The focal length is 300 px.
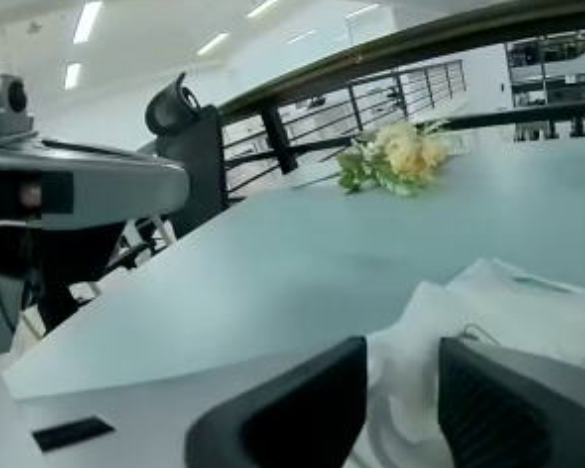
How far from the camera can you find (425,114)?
454.5 cm

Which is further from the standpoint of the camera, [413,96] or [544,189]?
[413,96]

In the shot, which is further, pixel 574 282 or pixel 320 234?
pixel 320 234

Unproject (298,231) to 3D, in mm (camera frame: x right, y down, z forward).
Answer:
(8, -4, 424)

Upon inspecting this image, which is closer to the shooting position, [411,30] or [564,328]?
[564,328]

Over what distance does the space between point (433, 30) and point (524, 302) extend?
0.61 m

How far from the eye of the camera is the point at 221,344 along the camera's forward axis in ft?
0.90

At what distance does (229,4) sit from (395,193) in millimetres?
5629

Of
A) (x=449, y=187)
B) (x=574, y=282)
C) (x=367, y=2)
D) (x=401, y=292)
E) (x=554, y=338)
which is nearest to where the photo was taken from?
(x=554, y=338)

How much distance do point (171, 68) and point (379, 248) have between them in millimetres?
6808

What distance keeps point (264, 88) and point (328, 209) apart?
0.65 m

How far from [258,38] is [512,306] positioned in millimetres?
6807

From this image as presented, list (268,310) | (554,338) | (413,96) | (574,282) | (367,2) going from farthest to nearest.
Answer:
(413,96), (367,2), (268,310), (574,282), (554,338)

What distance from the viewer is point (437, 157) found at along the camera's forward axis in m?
0.42

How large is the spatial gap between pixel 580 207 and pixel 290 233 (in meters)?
0.36

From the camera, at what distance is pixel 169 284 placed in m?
0.44

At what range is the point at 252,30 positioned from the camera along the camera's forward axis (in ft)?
18.06

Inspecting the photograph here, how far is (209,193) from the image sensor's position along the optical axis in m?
1.08

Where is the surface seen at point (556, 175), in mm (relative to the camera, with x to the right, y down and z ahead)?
(311, -66, 259)

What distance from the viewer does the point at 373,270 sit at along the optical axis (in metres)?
0.27

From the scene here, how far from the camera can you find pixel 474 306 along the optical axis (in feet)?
0.38

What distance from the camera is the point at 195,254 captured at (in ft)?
1.65

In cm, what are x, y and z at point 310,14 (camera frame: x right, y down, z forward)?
(5.7, -393.5, 473.3)
